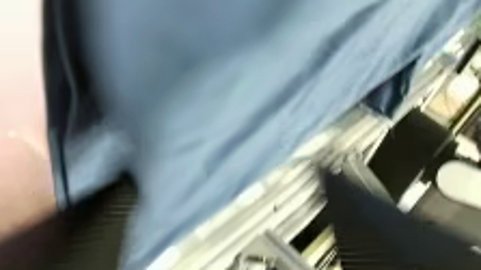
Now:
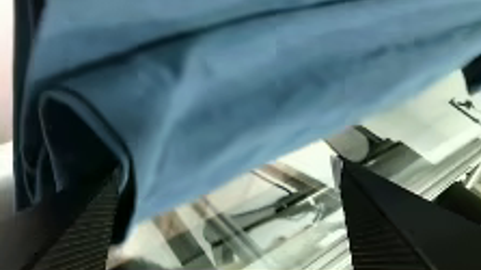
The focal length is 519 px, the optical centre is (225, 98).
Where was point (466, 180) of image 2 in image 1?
[422, 103]
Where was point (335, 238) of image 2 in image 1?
[299, 169]
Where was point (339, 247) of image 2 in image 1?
[303, 177]
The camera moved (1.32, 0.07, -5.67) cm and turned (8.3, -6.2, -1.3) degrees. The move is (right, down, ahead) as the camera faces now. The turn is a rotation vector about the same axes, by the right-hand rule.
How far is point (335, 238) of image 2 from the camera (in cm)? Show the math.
In image 1: (299, 169)
Lens distortion: small
Corrected for the turn = (299, 169) rotated by (-8.3, 6.2, 1.3) degrees = (358, 253)
Disparity in x = 358 − 335 = 23 px
Pixels from centre = 358 − 225 = 133 px
Depth = (focal length × move right − pixels from centre × move ahead) / disparity = (519 × 1.32 − 133 × (-5.67)) / 23 = (685.08 − (-754.11)) / 23 = 1439.19 / 23 = 62.6 cm
